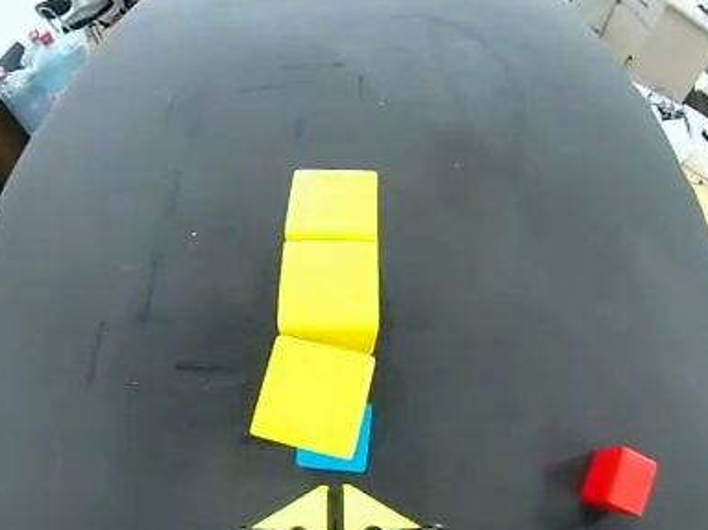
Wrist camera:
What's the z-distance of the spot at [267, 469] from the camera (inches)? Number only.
6.7

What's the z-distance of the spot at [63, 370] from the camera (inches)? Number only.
7.4

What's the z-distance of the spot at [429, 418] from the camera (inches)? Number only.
7.2

